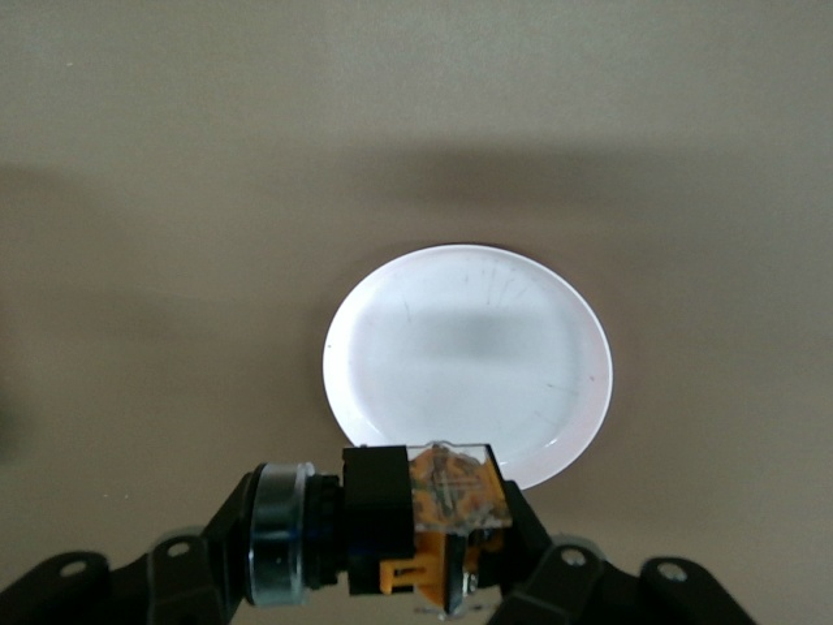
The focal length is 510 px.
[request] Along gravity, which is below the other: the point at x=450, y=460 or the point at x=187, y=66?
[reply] point at x=187, y=66
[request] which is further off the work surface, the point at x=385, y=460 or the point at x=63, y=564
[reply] point at x=63, y=564
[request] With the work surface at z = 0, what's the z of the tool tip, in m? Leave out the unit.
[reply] 0.177
